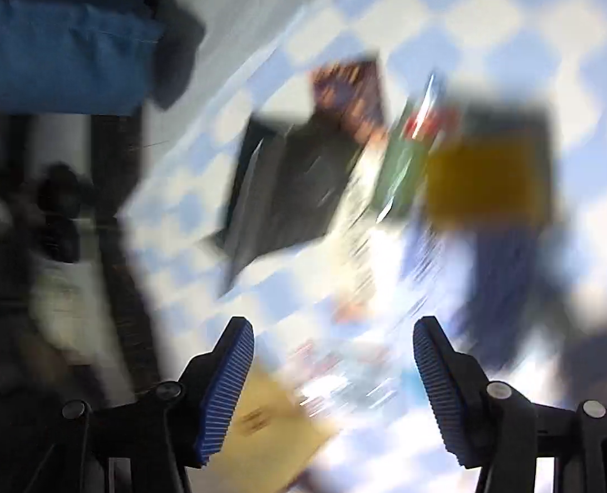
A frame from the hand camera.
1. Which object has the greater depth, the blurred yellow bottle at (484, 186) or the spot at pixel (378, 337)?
I think the spot at pixel (378, 337).
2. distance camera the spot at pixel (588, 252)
19.1 cm, roughly.
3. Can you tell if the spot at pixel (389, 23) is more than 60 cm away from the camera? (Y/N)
N.
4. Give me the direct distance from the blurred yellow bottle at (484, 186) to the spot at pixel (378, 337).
Best guess: 15.7 cm.
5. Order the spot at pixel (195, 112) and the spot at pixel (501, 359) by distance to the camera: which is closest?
the spot at pixel (501, 359)
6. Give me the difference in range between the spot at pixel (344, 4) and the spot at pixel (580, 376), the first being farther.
Close to 5.3 cm.
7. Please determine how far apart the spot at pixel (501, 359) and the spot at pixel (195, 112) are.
It comes to 40.2 cm.
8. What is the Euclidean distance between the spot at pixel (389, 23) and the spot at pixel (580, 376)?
Somewhere around 34.0 cm.
